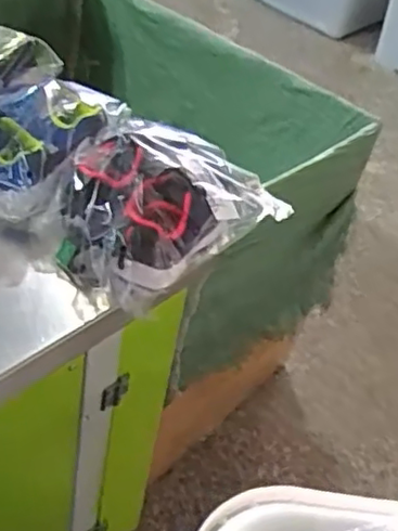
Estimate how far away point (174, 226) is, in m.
0.64
